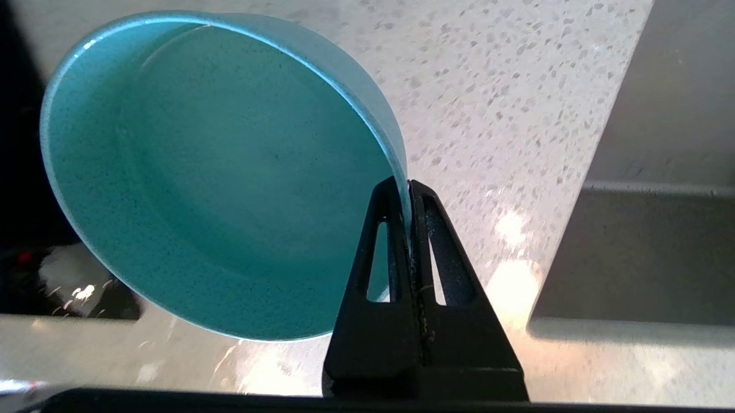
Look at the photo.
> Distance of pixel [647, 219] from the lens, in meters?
About 0.42 meters from the camera.
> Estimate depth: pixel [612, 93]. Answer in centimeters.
19 centimeters or so.
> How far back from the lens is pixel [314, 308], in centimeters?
About 18 centimeters.
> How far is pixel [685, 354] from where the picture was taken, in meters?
0.29 meters or so.
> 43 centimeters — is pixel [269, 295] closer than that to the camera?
yes
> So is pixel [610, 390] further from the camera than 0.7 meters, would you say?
no
